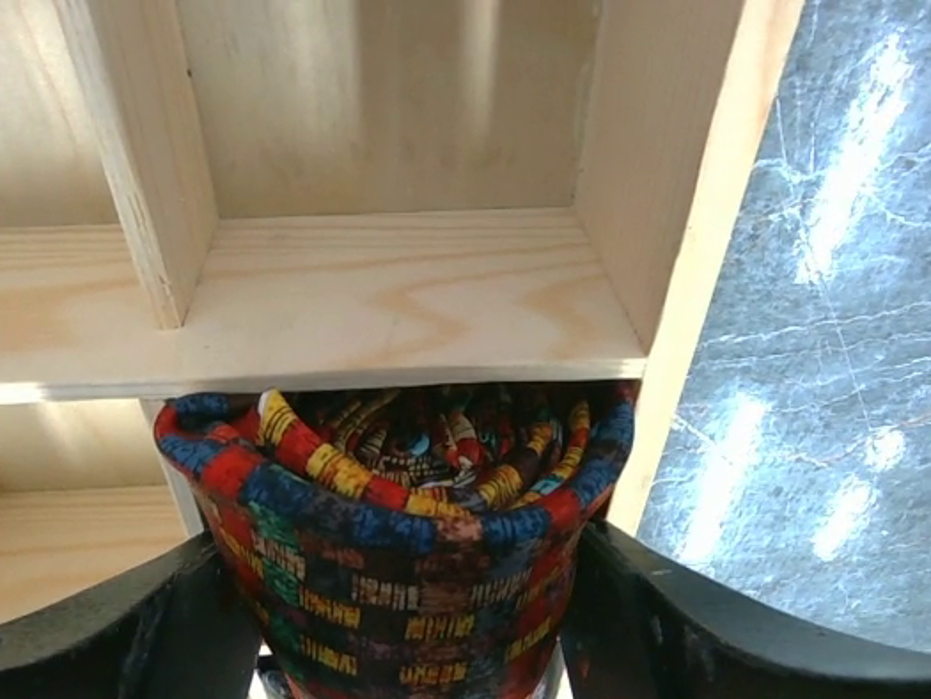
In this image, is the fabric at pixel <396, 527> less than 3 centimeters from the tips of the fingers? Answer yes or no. No.
